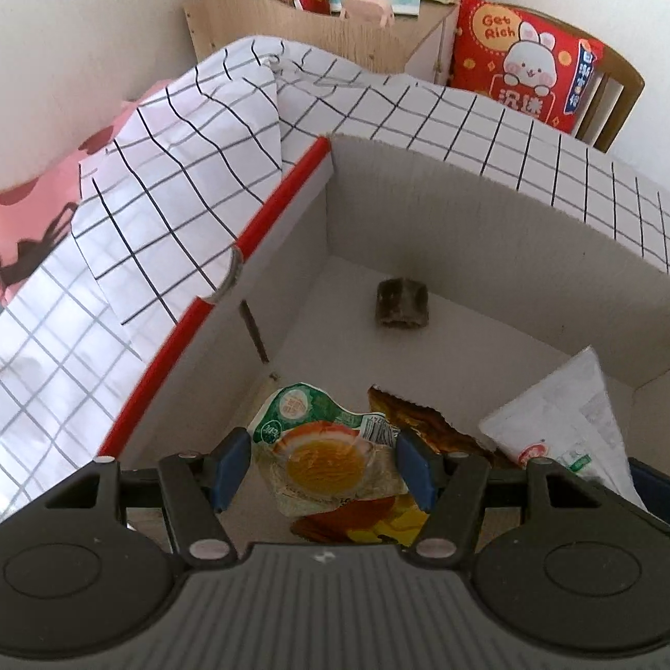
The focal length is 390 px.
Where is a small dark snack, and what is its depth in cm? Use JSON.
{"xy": [402, 304], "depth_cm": 24.1}
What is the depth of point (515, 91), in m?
0.661
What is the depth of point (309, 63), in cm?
39.6
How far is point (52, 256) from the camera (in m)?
0.259
